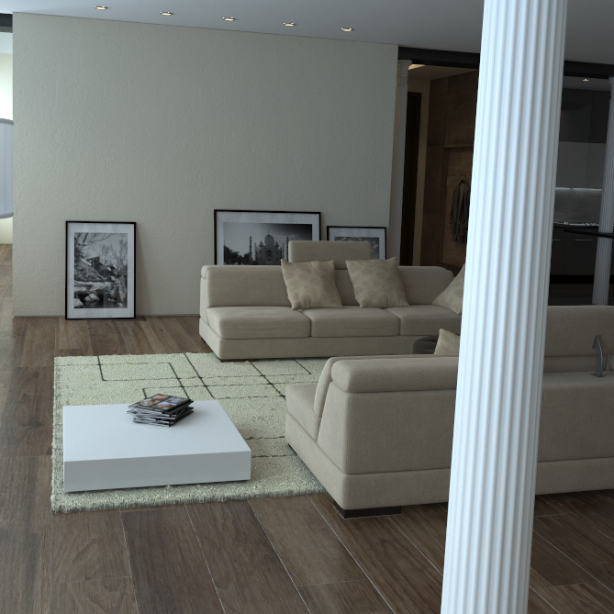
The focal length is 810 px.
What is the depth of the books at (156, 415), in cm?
454.2
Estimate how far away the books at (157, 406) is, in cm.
454.0
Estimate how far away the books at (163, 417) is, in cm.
453.7
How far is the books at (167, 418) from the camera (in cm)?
453.5
